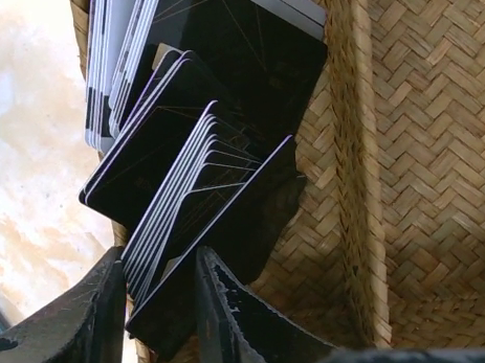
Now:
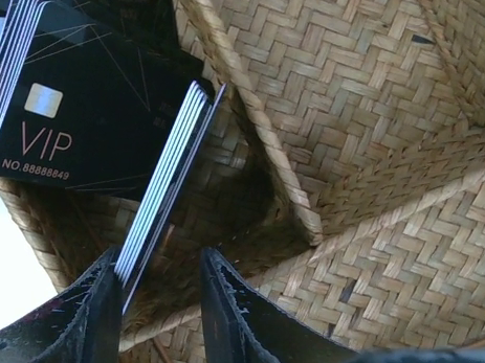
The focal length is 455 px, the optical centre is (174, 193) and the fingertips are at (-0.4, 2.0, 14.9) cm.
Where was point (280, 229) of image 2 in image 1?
[341, 328]
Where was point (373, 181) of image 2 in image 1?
[450, 320]
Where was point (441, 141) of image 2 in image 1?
out of view
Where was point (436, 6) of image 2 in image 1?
out of view
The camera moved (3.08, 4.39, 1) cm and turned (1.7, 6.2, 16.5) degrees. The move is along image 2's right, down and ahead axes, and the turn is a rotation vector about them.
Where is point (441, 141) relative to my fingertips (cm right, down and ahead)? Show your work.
Match in image 1: out of view, so can't triangulate
Depth ≈ 18.7 cm
Right of the camera = (x − centre x) × depth / focal length = (441 − 174) × 18.7 / 455 = 11.0 cm
Down from the camera = (y − centre y) × depth / focal length = (141 − 193) × 18.7 / 455 = -2.1 cm
From the fingertips = (right, down, depth) − fingertips = (11.0, -2.1, 18.7) − (-0.4, 2.0, 14.9) = (11.4, -4.1, 3.8) cm
Between the fingers? no
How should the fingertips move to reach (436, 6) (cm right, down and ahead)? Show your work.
Match in image 1: out of view, so can't triangulate
Depth ≈ 17.4 cm
Right of the camera ≈ 10.2 cm
Down from the camera ≈ -7.3 cm
From the fingertips = (right, down, depth) − fingertips = (10.2, -7.3, 17.4) − (-0.4, 2.0, 14.9) = (10.6, -9.3, 2.5) cm
Between the fingers? no
